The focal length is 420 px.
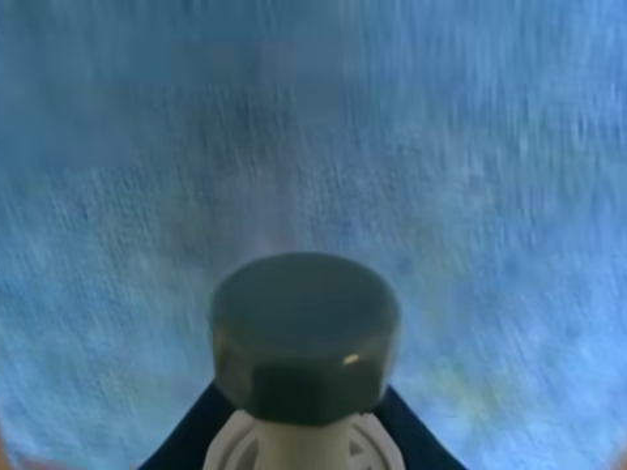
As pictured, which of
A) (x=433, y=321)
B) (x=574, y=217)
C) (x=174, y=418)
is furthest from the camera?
(x=174, y=418)

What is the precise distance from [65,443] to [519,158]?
0.253 m

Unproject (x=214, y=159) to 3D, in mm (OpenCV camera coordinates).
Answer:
(-34, -26, 145)

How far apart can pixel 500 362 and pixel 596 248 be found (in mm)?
59

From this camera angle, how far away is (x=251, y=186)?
149 millimetres

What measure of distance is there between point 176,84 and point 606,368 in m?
0.200

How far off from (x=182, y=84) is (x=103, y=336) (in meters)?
0.117

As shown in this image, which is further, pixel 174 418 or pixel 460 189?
pixel 174 418

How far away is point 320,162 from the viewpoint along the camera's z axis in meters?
0.144

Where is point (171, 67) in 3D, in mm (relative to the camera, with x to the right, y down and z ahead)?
(-45, -53, 132)

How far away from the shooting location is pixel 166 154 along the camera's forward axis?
0.144 metres

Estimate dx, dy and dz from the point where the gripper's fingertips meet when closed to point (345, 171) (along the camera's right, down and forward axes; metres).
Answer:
(0.016, -0.058, 0.049)

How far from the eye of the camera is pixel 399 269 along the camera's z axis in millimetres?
162

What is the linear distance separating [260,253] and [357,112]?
0.062 meters

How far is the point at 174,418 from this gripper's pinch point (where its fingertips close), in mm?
137

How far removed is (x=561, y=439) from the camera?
0.200 m

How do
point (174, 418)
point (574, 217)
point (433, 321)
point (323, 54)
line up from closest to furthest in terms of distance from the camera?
point (323, 54)
point (574, 217)
point (433, 321)
point (174, 418)

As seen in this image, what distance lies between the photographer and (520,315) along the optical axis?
0.556 feet

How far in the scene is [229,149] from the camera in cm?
14.3

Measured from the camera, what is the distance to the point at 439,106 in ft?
0.444

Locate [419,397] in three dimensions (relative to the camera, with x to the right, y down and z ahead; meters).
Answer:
(0.047, 0.072, 0.191)

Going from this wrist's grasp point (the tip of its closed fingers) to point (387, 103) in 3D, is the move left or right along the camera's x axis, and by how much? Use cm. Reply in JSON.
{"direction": "right", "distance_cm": 2.9}

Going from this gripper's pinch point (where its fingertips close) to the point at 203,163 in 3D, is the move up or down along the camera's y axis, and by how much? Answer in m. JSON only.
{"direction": "up", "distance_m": 0.061}

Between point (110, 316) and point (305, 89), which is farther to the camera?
point (110, 316)

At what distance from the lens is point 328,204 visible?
0.495 ft

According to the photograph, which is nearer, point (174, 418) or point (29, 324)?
point (29, 324)

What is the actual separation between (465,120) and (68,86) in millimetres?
129
